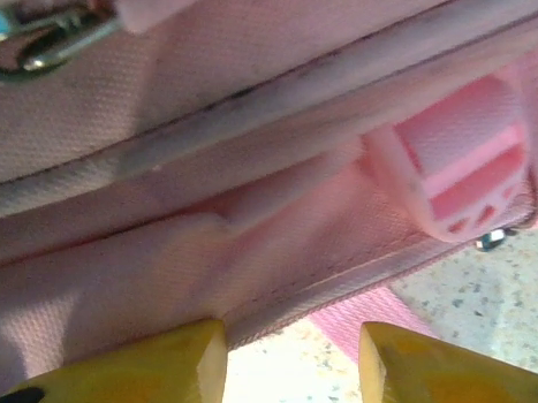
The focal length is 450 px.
how far ahead along the gripper direction is the pink strap at (339, 320) 3.7 cm
Give the lateral move that would center the gripper on the pink strap at (339, 320). right by 1.5 cm
